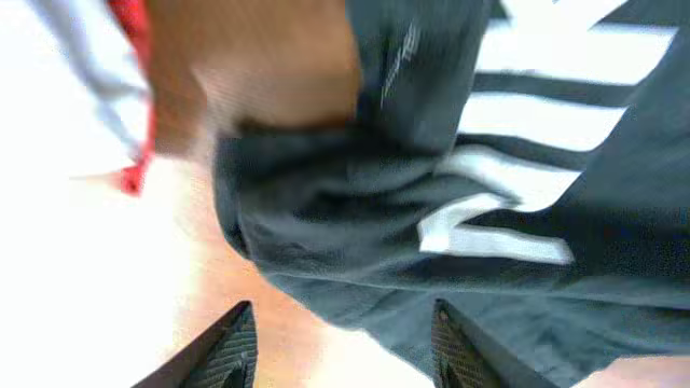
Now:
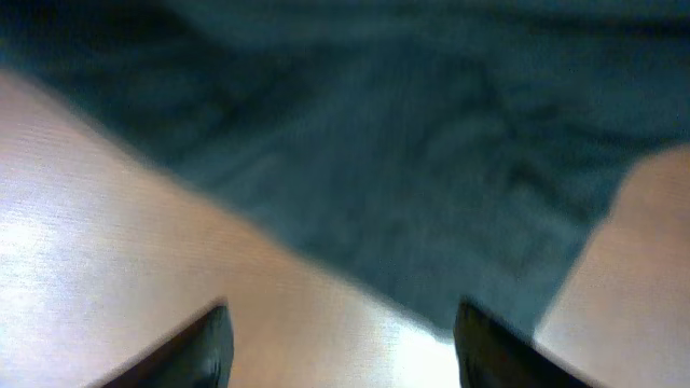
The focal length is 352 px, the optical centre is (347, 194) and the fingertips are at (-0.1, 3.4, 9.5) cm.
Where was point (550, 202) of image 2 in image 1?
[562, 355]
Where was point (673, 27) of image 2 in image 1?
out of view
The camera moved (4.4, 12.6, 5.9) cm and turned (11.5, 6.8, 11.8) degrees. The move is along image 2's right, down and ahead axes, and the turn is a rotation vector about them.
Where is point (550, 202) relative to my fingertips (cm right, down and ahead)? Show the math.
Same point in image 1: (562, 355)
Lens distortion: small
Corrected for the turn = (562, 355) rotated by (-11.5, -6.8, -11.8) degrees = (563, 387)
Disparity in y = 387 - 202 = 185 px
Pixels from centre = 387 - 194 = 193 px
Depth = (focal length · move down - pixels from centre · move ahead) / disparity = (352 · 12.6 - 193 · 5.9) / 185 = (4435.2 - 1138.7) / 185 = 3296.5 / 185 = 17.8 cm
Right of the camera = (x - centre x) · depth / focal length = (550 - 347) · 17.8 / 352 = 10.3 cm
Down from the camera = (y - centre y) · depth / focal length = (202 - 194) · 17.8 / 352 = 0.4 cm
From the fingertips = (right, down, depth) - fingertips = (10.3, 0.4, 17.8) - (-0.1, 3.4, 9.5) = (10.4, -3.0, 8.3) cm
Is that point where the fingertips would close? no
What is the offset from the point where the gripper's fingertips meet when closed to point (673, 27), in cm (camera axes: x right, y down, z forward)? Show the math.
Same point in image 1: out of view, so can't triangulate
Depth by eye ≈ 15.4 cm
Right of the camera ≈ 14.5 cm
Down from the camera ≈ -7.4 cm
From the fingertips = (right, down, depth) - fingertips = (14.5, -7.4, 15.4) - (-0.1, 3.4, 9.5) = (14.6, -10.8, 5.9) cm
Is that point where the fingertips would close? no
